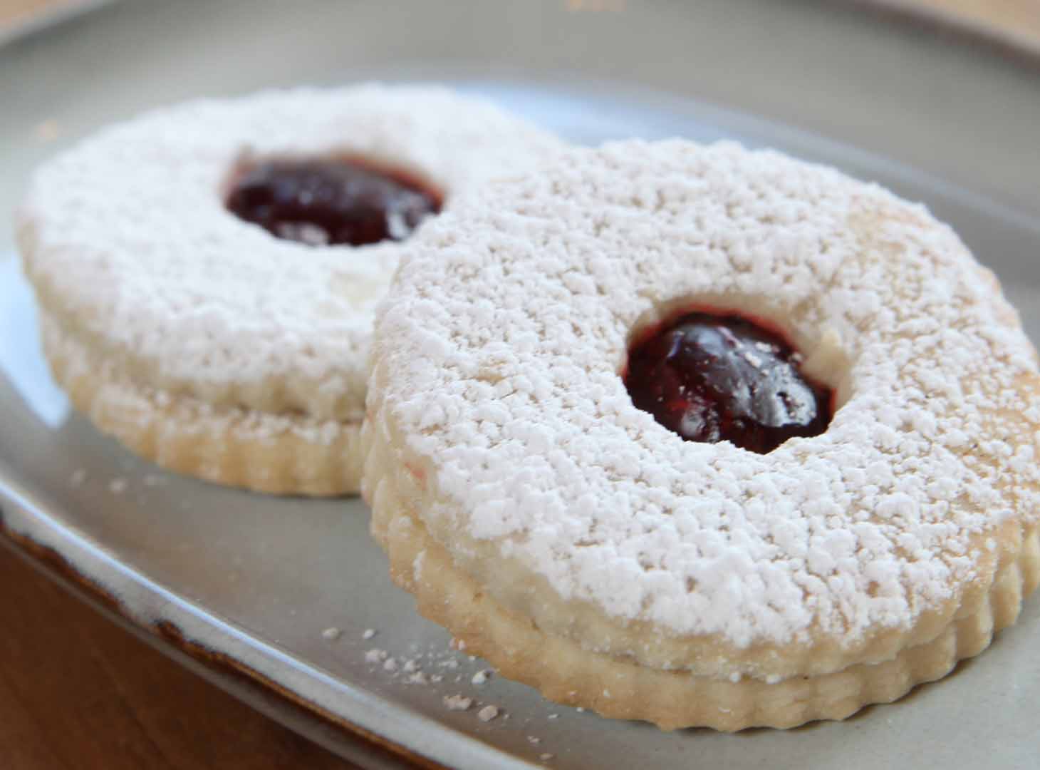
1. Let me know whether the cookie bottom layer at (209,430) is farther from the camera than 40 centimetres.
no
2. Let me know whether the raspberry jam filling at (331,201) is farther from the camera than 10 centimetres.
yes
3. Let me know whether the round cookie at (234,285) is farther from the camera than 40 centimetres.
no
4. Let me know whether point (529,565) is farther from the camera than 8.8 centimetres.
yes
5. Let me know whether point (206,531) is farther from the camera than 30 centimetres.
no
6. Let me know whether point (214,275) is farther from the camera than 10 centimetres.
yes
